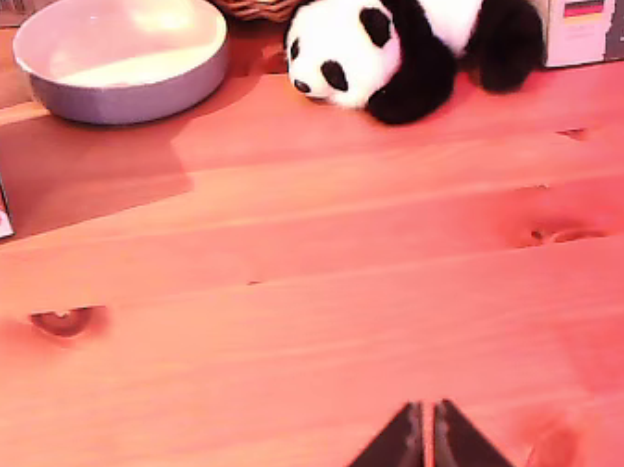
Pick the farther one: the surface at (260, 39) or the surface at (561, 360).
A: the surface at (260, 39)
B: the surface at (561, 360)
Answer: A
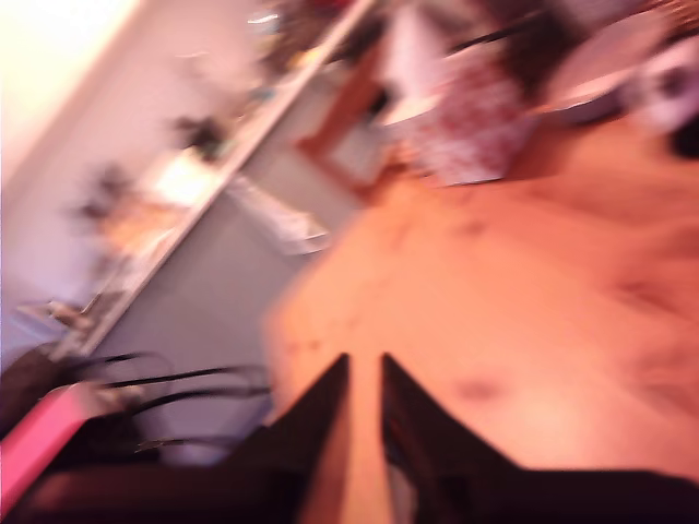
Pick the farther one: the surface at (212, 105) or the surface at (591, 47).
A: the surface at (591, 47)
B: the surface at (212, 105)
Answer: B
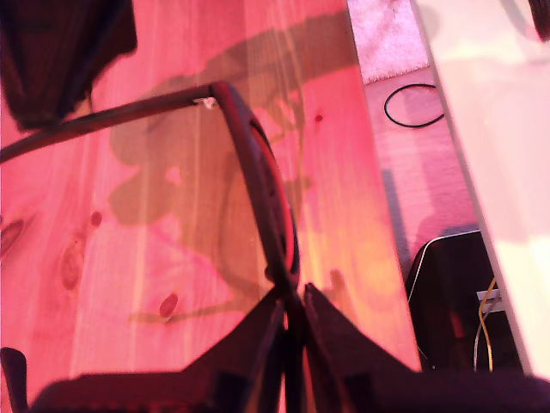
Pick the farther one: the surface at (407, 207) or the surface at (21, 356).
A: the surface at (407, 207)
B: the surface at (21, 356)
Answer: A
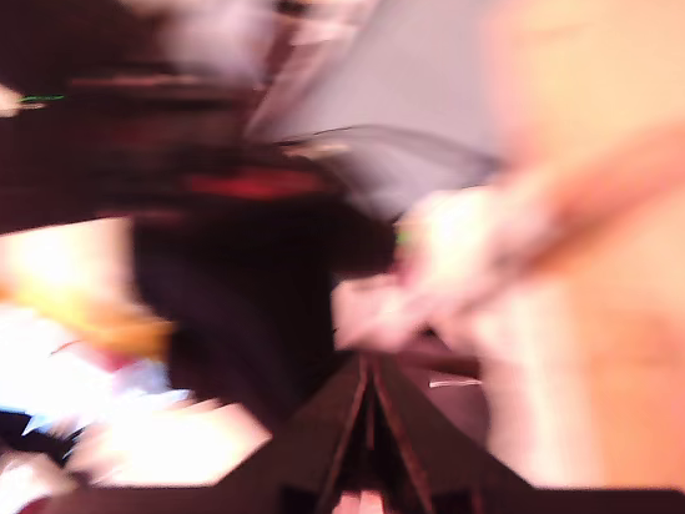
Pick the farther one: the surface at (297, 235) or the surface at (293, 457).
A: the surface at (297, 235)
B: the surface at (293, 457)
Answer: A
